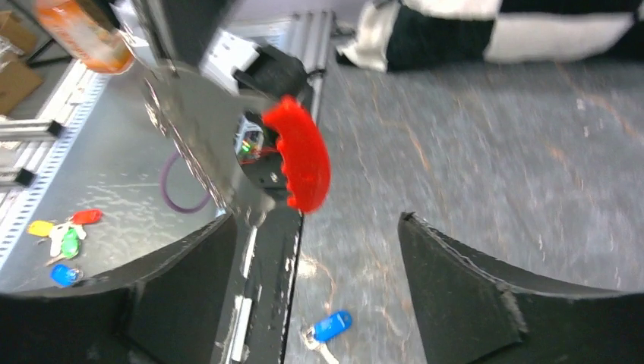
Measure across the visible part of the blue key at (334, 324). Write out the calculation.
Actual size ≈ 4.9 cm
Opposite edges: (313, 337), (350, 315)
Apparent size = √((350 − 313)² + (337 − 315)²) = 43 px
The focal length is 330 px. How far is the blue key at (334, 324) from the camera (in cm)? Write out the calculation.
Distance = focal length × actual size ÷ apparent size = 330 × 4.9 ÷ 43 = 37.6 cm
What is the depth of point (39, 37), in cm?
229.4
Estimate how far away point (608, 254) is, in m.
0.364
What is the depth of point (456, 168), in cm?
44.8
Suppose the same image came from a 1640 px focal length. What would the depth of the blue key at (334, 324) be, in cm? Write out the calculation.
Distance = focal length × actual size ÷ apparent size = 1640 × 4.9 ÷ 43 = 186.9 cm
